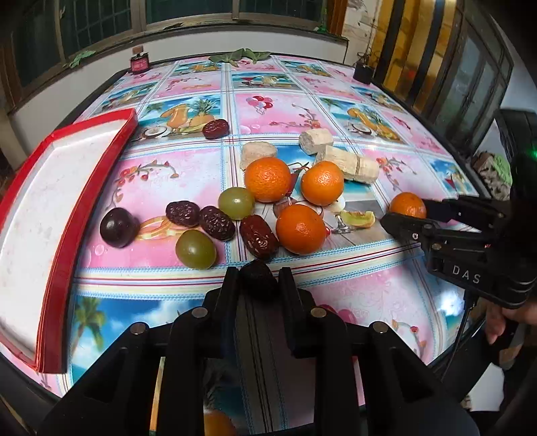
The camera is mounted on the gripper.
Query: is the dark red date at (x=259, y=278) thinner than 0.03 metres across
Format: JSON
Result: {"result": true}
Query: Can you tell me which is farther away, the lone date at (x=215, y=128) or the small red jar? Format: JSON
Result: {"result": "small red jar"}
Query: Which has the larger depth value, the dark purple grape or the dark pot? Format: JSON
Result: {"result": "dark pot"}
